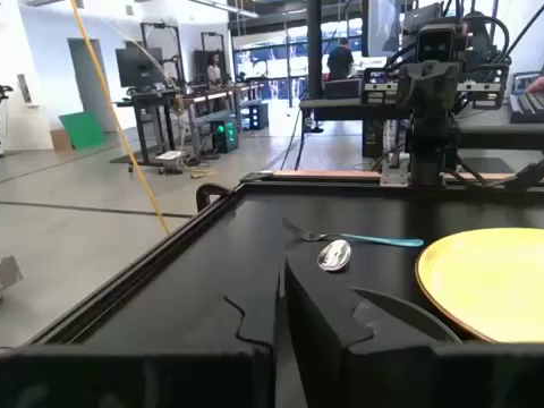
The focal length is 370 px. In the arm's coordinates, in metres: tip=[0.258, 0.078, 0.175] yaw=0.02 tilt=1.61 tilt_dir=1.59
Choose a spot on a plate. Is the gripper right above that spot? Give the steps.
Plate: at (513, 281)
Where the gripper would land: below the picture
Offset right in the picture ≈ 0.259 m
Offset up in the picture ≈ 0.250 m
Picture right, in the arm's axes = (cos(yaw), sin(yaw)) = (cos(0.02), sin(0.02)) = (1.000, 0.020)
Picture up, in the arm's axes = (-sin(yaw), cos(yaw)) = (-0.020, 1.000)
Move = offset right * picture right + offset up * picture up = 0.259 * (1.000, 0.020) + 0.250 * (-0.020, 1.000) = (0.254, 0.255) m
Target = tip + move = (0.258, 0.078) + (0.254, 0.255) = (0.512, 0.333) m
Distance to move = sqrt(0.254^2 + 0.255^2) = 0.360 m
Lined up (within 0.02 m)? 0.360 >= 0.02, so no
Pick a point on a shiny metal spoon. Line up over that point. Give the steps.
Shiny metal spoon: at (332, 260)
Where the gripper would land: below the picture
Offset right in the picture ≈ 0.082 m
Offset up in the picture ≈ 0.329 m
Picture right, in the arm's axes = (cos(yaw), sin(yaw)) = (cos(0.02), sin(0.02)) = (1.000, 0.020)
Picture up, in the arm's axes = (-sin(yaw), cos(yaw)) = (-0.020, 1.000)
Move = offset right * picture right + offset up * picture up = 0.082 * (1.000, 0.020) + 0.329 * (-0.020, 1.000) = (0.075, 0.331) m
Target = tip + move = (0.258, 0.078) + (0.075, 0.331) = (0.333, 0.409) m
Distance to move = sqrt(0.075^2 + 0.331^2) = 0.339 m
Lined up before the move (within 0.02 m)? 0.339 >= 0.02, so no
